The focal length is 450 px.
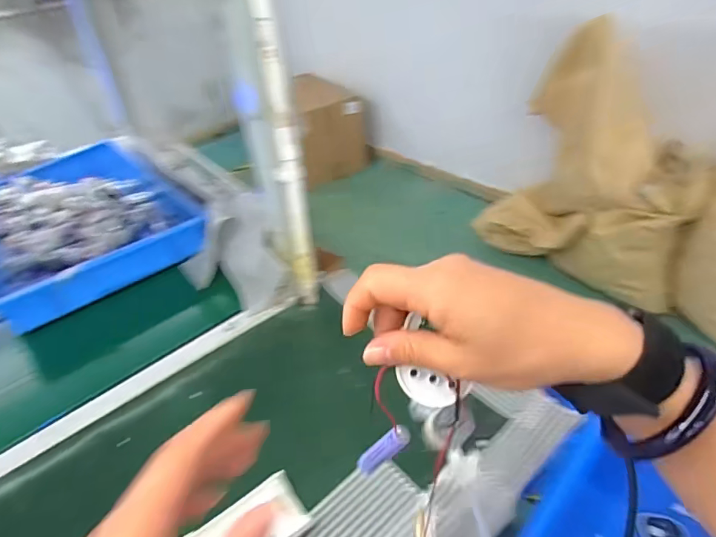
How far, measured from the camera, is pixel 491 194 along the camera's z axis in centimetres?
227.4

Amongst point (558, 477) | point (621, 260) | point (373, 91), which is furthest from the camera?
point (373, 91)

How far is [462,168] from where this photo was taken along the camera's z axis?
2.78 meters

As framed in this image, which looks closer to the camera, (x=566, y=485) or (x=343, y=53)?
(x=566, y=485)

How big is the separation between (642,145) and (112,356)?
5.241 ft

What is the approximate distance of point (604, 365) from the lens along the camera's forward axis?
218 millimetres

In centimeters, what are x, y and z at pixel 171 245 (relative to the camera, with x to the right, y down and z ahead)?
(-34.3, -4.3, 80.8)

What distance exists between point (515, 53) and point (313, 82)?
3.288 ft

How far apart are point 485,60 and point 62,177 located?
2032mm

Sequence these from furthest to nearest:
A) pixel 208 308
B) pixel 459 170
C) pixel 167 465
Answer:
pixel 459 170 > pixel 208 308 > pixel 167 465

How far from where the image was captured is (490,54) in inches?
90.42

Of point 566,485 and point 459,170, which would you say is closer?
point 566,485

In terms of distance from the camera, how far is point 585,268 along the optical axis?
1.71 metres

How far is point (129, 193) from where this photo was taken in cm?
101.9

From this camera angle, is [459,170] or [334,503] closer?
[334,503]

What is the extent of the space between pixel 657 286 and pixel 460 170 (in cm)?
143.2

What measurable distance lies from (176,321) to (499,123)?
7.294ft

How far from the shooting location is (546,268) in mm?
1872

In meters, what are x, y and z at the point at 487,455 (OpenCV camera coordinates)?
(0.147, 0.214, 0.524)

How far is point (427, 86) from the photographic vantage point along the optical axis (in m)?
2.49

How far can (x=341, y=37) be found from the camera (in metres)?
2.28

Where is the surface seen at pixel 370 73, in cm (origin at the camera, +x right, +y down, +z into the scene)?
(6.3, -105.3, 243.8)

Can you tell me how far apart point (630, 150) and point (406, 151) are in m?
1.45
